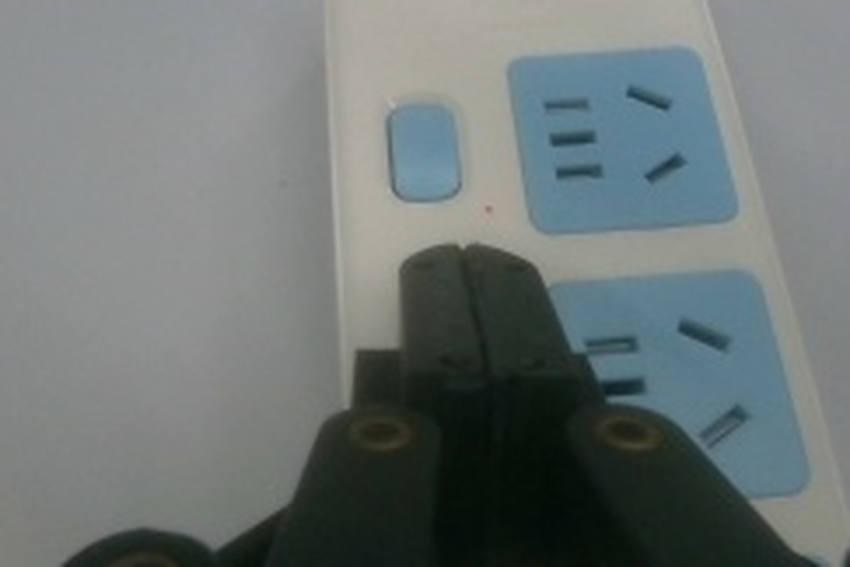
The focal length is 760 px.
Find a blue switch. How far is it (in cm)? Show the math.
Position in the image: (425, 124)
Endpoints: (390, 152), (459, 152)
Span in pixels = 459 - 390 = 69 px
Physical span ~ 1.2 cm
Distance = focal length * physical span / span in pixels = 760 * 1.2 / 69 = 13.2 cm
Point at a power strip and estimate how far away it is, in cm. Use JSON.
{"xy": [536, 127], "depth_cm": 12.9}
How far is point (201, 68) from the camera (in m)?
0.170
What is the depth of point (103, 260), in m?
0.153
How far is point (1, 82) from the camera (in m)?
0.168
